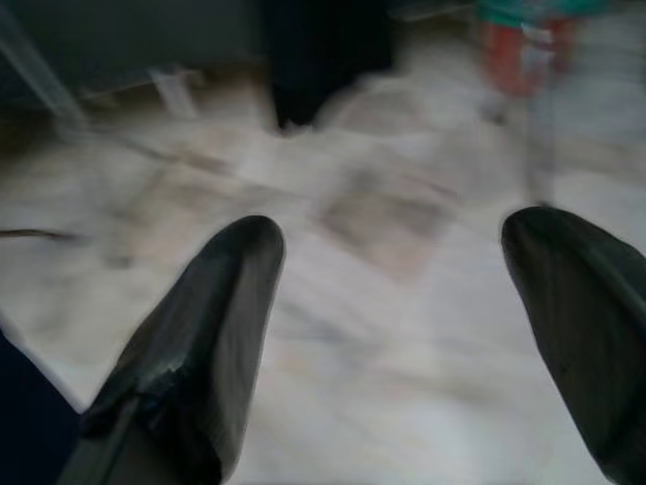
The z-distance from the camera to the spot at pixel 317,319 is 0.88 m.
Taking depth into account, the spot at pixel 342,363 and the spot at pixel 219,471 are 0.78 m apart.
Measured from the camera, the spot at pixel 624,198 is 0.91 m away.
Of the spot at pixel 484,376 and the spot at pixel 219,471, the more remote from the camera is the spot at pixel 484,376.
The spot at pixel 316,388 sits 0.80 m from the camera.
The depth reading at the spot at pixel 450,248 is 0.92 m.
